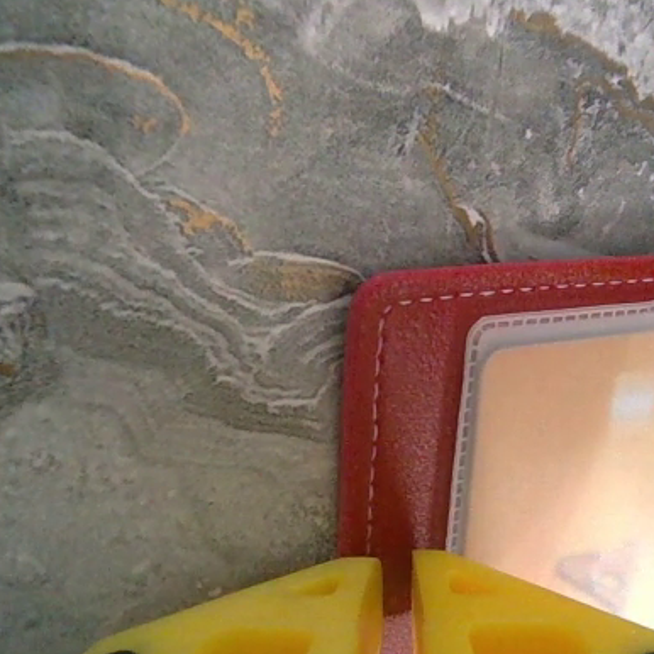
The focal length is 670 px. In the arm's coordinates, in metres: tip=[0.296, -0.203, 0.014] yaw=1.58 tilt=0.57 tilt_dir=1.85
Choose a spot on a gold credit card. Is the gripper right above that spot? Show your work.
Gold credit card: at (605, 446)
Spot straight below the gripper: (377, 576)
Offset right in the image ≈ 0.036 m
Offset up in the image ≈ 0.015 m
Image right, in the arm's axes = (cos(yaw), sin(yaw)) = (cos(1.58), sin(1.58)) = (-0.009, 1.000)
Image up, in the arm's axes = (-sin(yaw), cos(yaw)) = (-1.000, -0.009)
Move = offset right × image right + offset up × image up = 0.036 × (-0.009, 1.000) + 0.015 × (-1.000, -0.009) = (-0.015, 0.036) m
Target = tip + move = (0.296, -0.203) + (-0.015, 0.036) = (0.281, -0.167) m
Distance to move = √((-0.015)² + 0.036²) = 0.039 m
Lined up (within 0.02 m)? 0.039 ≥ 0.02, so no
